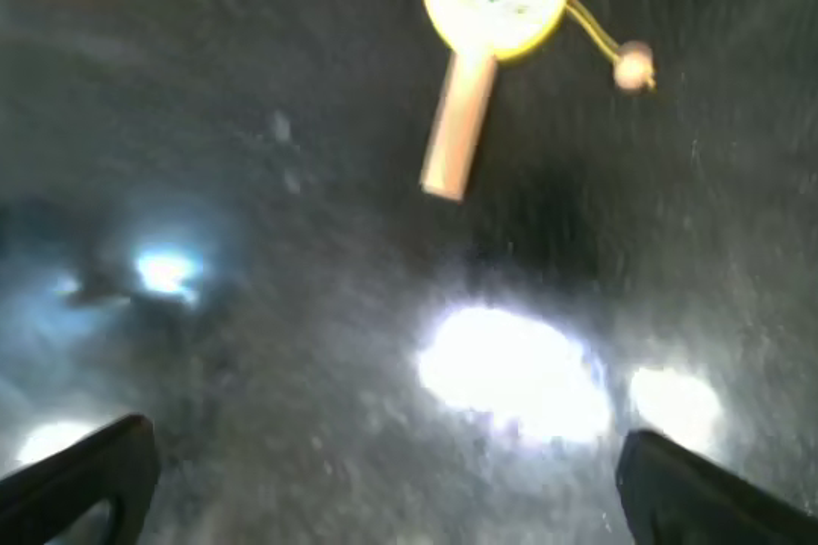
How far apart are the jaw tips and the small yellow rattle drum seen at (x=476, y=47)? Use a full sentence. The small yellow rattle drum seen at (x=476, y=47) is located 13 cm from the end effector's fingertips.
